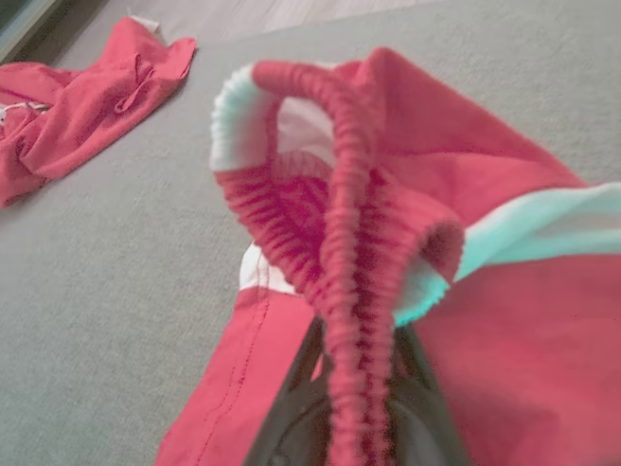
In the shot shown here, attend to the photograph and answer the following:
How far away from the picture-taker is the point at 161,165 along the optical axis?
13.94 inches

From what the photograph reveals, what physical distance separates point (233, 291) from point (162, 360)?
0.169ft

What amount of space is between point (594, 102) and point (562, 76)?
27 mm

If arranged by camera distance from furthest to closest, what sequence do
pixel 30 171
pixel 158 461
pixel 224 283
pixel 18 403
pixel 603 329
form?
1. pixel 30 171
2. pixel 18 403
3. pixel 224 283
4. pixel 158 461
5. pixel 603 329

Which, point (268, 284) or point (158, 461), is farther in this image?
point (268, 284)

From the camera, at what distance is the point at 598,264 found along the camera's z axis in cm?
13.1

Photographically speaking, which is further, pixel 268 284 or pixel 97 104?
pixel 97 104

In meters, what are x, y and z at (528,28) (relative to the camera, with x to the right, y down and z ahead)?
(0.121, -0.113, 0.261)

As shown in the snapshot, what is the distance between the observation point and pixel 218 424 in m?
0.18

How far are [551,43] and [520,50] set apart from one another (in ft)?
0.05

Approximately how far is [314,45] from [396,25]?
6.1 cm

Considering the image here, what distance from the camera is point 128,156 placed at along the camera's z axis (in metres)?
0.39

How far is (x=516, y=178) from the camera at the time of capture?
12.2 centimetres

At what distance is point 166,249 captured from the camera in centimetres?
29.2

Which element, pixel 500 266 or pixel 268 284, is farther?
pixel 268 284

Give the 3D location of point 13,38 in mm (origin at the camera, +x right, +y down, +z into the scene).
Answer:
(-1037, -677, 1781)

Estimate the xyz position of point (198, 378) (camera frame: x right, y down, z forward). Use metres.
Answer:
(-0.054, 0.070, 0.224)

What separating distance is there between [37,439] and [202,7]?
60.77 inches

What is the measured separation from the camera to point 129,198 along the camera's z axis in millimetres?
349

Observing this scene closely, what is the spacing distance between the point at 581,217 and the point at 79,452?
10.15 inches

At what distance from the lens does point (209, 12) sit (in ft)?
4.95

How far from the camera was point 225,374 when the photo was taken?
0.20 metres

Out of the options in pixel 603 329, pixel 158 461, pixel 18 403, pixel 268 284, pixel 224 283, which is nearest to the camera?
pixel 603 329
